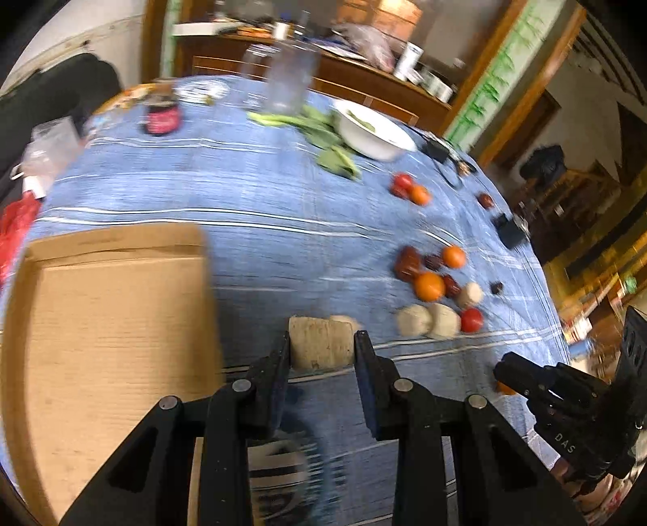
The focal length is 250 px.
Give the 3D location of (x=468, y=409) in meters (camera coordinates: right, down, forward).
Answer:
(0.046, 0.044, 0.060)

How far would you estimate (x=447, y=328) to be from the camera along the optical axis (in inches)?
8.50

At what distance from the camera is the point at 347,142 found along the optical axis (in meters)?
0.358

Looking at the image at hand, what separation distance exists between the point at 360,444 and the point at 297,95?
18.29 inches

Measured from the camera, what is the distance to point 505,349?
258 millimetres

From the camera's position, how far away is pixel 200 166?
0.258 meters

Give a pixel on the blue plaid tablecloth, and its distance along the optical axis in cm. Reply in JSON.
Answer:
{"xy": [283, 211], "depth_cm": 26.0}

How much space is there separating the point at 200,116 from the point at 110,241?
29.6 cm

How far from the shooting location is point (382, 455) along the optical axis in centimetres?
15.8

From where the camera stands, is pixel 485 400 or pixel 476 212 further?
pixel 476 212

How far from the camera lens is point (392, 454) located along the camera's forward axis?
160mm

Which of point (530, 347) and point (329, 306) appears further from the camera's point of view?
point (530, 347)

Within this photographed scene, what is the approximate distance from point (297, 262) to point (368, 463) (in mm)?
189

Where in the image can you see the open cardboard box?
(109,324)

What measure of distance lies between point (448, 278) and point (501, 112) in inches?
42.47

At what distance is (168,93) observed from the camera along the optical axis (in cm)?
22.9

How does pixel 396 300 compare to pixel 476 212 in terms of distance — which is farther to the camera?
pixel 476 212

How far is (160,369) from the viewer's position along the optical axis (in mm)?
142

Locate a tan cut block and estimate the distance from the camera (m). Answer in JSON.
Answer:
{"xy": [322, 342], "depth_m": 0.106}

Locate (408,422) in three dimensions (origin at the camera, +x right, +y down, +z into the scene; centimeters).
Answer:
(2.5, 4.4, 6.1)
